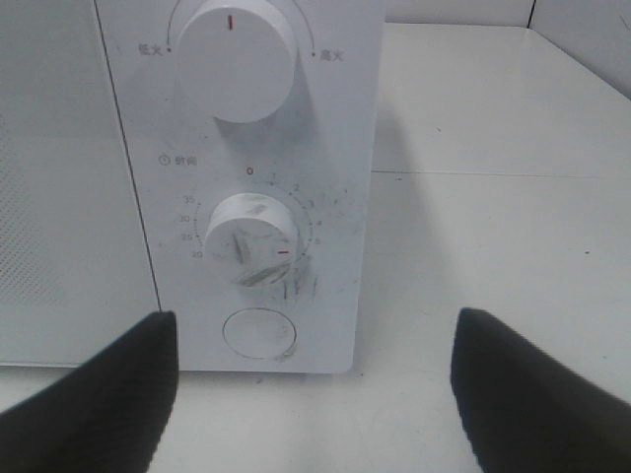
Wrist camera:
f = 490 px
- What three-part shift, in the hand's frame, reaches the power knob at (233, 54), in centimetres?
- 2.4 cm to the left / 6.5 cm up / 5.8 cm forward
- Along the tool's pointing axis, how far past the tip is the timer knob at (248, 238), in centimetres?
- about 7.2 cm
- Say how far the tool tip is from the round button. [centimetres]
- about 12.6 cm
- Gripper aimed at the timer knob at (248, 238), within 4 cm?
- yes
